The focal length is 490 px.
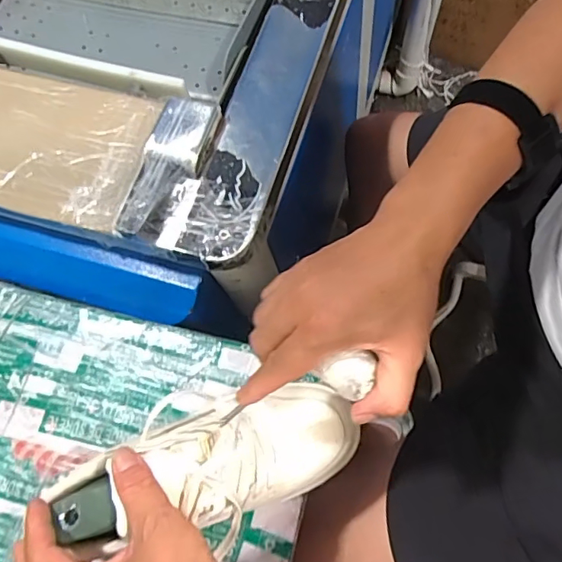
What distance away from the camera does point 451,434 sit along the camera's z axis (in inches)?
20.05

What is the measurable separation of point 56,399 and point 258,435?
23.4 centimetres

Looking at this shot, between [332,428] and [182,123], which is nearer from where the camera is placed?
[332,428]

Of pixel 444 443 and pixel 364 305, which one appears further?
pixel 444 443

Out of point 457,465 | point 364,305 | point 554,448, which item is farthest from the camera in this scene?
point 457,465

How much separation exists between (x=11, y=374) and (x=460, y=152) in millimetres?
490

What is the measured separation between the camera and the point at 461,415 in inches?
20.37

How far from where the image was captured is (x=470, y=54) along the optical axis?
4.428 ft

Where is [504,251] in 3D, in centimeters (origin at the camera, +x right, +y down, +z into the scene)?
(23.8, -3.4, 50.5)

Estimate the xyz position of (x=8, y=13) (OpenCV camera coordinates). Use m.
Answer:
(-0.384, -0.382, 0.680)

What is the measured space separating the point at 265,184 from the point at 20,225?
0.972ft

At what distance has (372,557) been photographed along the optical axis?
50.7 cm

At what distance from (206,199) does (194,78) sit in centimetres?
23.4

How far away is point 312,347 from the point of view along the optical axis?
0.316 meters

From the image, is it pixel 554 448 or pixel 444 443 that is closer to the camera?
pixel 554 448

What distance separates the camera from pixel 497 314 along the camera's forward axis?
0.549m

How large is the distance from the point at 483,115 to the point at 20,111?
493mm

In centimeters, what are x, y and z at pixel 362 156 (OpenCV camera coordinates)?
(14.2, -21.6, 81.1)

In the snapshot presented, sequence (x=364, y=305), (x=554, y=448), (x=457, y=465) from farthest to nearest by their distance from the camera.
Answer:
(x=457, y=465) > (x=554, y=448) > (x=364, y=305)

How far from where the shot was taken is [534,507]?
441 mm

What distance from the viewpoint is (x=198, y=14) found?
0.646 meters

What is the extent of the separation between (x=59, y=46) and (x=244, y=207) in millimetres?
403

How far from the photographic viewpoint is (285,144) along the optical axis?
19.85 inches
